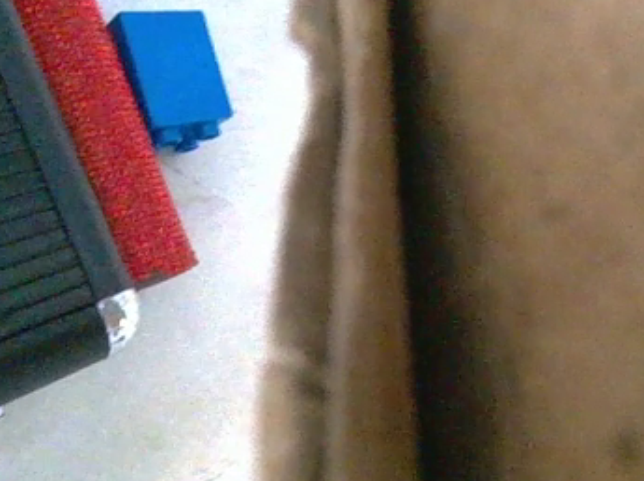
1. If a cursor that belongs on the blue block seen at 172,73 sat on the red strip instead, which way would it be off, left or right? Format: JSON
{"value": "left"}
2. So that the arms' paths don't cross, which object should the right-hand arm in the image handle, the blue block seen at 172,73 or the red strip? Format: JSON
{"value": "the blue block"}
